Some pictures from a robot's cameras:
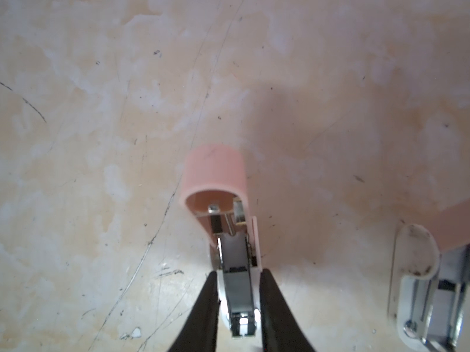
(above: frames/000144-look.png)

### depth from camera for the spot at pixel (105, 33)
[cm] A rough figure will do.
13 cm

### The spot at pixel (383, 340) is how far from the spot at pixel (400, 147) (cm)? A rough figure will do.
11 cm

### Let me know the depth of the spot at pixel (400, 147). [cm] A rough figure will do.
12 cm

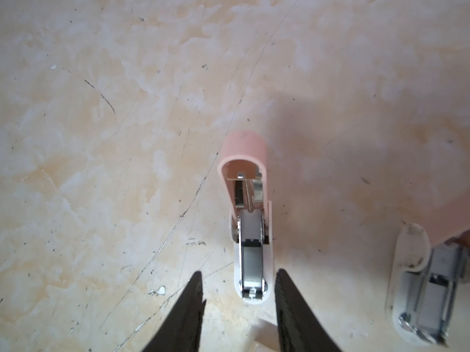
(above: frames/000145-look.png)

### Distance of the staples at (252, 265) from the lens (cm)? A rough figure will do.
13 cm

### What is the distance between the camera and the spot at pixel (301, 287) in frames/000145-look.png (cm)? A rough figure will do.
14 cm

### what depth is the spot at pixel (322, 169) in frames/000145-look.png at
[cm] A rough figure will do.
14 cm

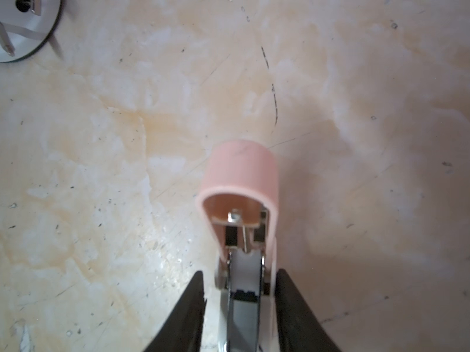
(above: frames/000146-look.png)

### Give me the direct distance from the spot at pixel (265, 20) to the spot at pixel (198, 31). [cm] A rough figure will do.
4 cm

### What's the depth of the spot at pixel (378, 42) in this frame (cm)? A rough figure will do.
11 cm

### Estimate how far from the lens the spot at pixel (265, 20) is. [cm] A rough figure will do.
12 cm

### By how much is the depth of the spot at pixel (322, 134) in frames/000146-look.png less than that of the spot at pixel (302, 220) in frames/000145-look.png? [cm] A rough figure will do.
3 cm

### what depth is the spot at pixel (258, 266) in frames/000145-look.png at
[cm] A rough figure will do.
13 cm

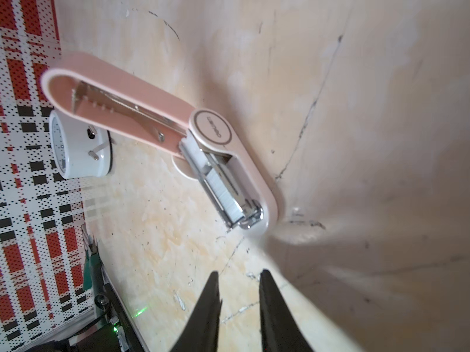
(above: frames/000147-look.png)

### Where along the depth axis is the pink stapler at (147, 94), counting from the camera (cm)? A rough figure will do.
9 cm

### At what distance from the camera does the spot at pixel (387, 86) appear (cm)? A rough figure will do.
6 cm

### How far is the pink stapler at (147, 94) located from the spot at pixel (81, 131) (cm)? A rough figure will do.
20 cm

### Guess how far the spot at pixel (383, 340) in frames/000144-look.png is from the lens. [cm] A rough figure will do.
12 cm

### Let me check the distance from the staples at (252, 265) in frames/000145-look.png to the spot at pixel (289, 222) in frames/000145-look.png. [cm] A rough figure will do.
4 cm

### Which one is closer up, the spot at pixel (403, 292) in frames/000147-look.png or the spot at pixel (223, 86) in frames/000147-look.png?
the spot at pixel (403, 292) in frames/000147-look.png

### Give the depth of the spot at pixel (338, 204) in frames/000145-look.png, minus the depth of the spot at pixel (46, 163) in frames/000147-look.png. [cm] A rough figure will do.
-32 cm

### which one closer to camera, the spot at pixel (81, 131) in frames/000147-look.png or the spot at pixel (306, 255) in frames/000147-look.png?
the spot at pixel (306, 255) in frames/000147-look.png

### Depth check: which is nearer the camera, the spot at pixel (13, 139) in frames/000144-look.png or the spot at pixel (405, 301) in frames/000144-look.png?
the spot at pixel (405, 301) in frames/000144-look.png

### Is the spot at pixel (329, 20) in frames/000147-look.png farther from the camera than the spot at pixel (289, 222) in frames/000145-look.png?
no

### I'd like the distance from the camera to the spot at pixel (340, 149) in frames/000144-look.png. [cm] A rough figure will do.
12 cm

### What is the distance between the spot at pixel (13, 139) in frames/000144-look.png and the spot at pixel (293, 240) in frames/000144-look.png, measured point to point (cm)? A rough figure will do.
20 cm

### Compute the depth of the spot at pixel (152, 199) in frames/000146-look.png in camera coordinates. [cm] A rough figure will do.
12 cm

